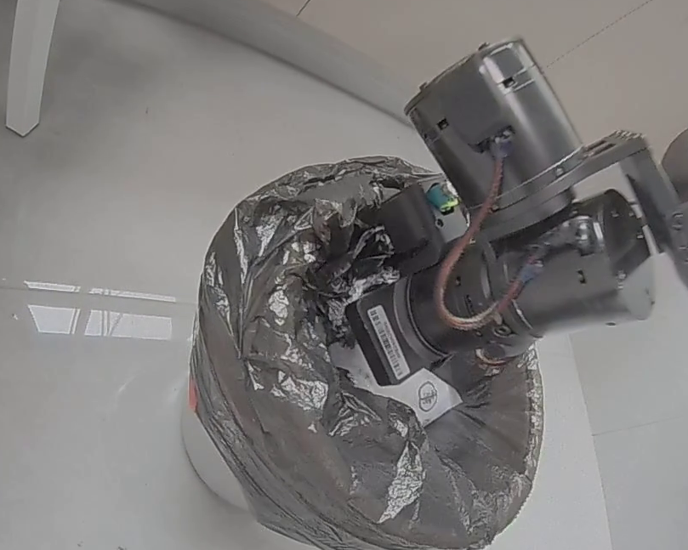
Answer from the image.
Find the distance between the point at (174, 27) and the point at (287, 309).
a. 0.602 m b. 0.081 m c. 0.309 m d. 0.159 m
a. 0.602 m
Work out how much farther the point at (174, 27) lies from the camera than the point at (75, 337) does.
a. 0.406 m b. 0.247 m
b. 0.247 m
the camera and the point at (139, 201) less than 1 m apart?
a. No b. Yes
b. Yes
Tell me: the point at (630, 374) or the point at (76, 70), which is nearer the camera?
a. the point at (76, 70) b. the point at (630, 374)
a. the point at (76, 70)
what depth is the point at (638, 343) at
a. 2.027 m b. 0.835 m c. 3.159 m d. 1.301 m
b. 0.835 m
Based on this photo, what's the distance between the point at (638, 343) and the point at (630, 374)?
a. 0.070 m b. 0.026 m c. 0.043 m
a. 0.070 m
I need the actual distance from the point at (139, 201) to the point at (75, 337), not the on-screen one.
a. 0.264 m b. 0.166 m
b. 0.166 m
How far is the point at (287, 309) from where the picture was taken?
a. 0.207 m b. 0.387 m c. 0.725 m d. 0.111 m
a. 0.207 m
